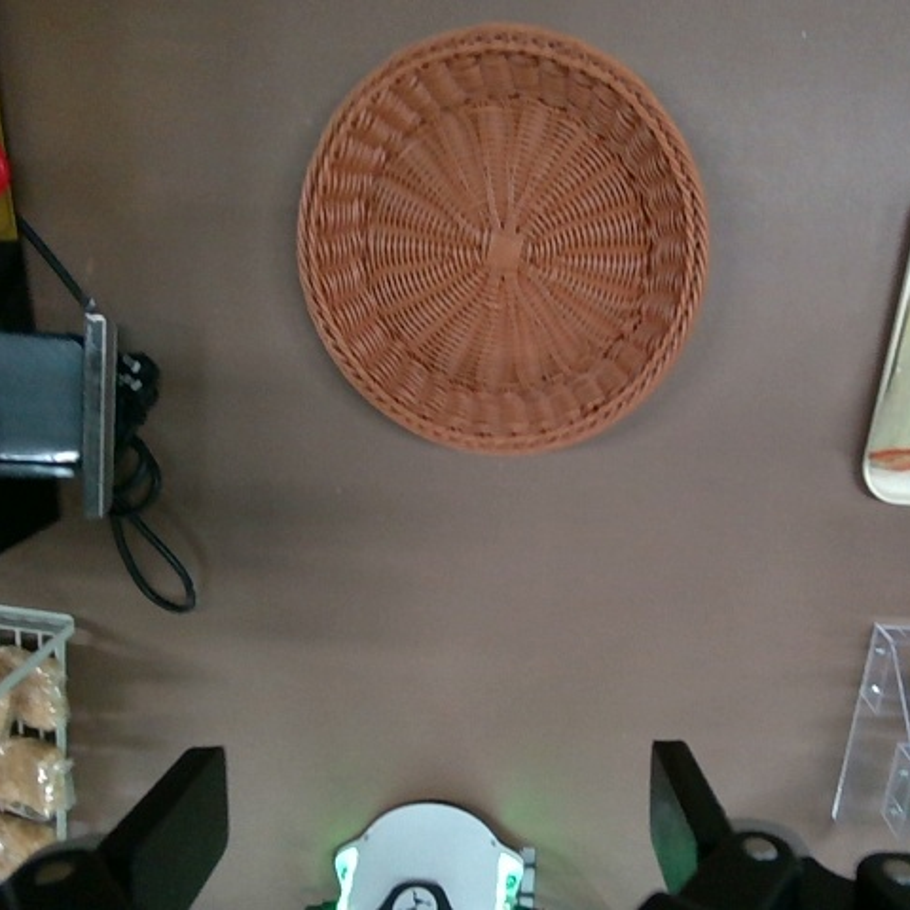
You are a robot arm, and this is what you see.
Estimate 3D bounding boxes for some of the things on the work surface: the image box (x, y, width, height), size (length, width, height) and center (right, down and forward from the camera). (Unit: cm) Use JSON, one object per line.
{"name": "round wicker basket", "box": [298, 25, 409, 428], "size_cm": [28.5, 28.3, 5.7], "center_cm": [3.8, -15.0, 55.3]}

